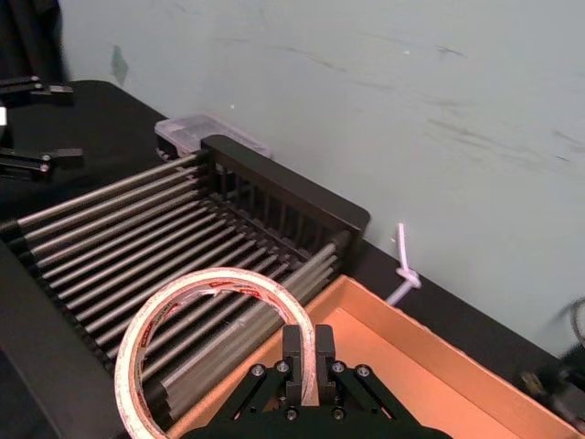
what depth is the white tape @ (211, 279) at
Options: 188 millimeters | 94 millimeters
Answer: 188 millimeters
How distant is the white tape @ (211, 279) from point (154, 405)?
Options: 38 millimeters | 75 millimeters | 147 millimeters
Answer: 75 millimeters
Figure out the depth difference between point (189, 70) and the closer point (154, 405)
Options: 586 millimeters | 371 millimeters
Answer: 371 millimeters
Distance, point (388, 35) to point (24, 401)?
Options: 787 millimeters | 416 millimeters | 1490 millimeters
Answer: 416 millimeters
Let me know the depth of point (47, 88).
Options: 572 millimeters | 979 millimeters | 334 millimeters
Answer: 334 millimeters
